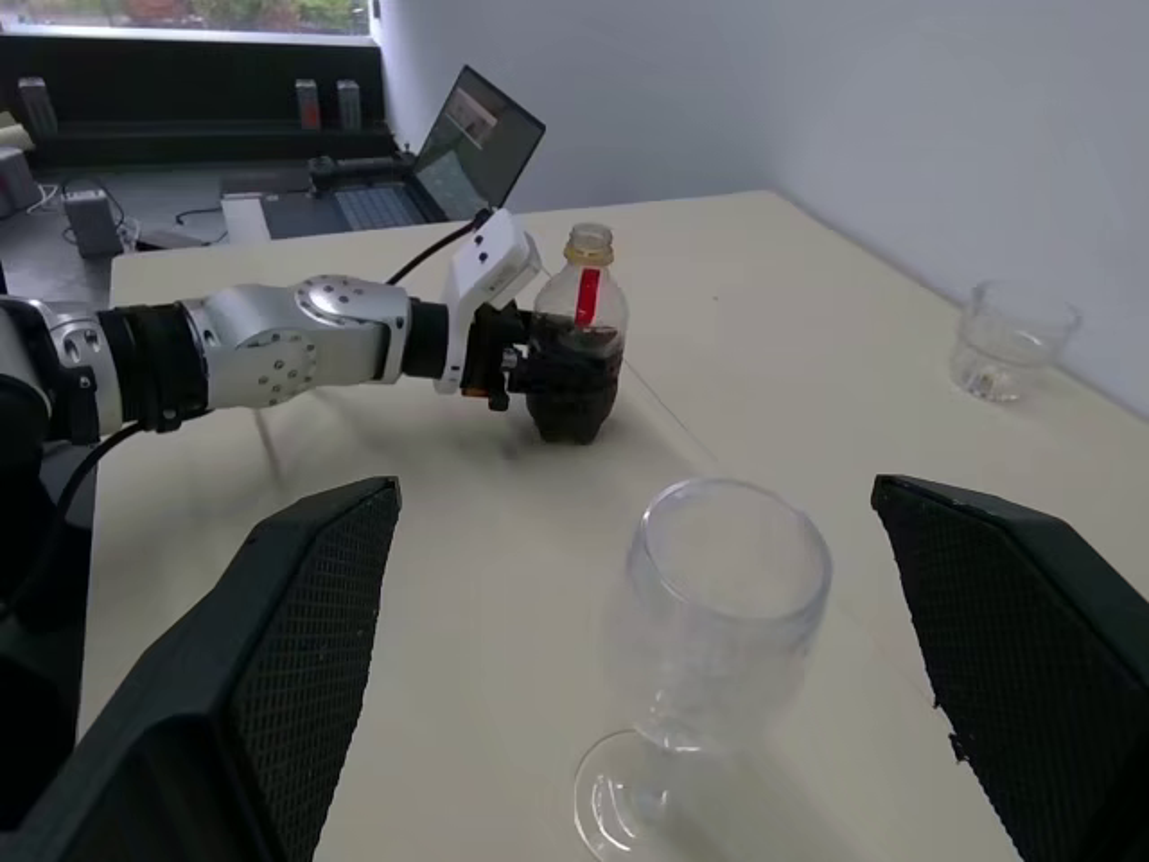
1. Tell me if the bottle is wider than 40 mm.
yes
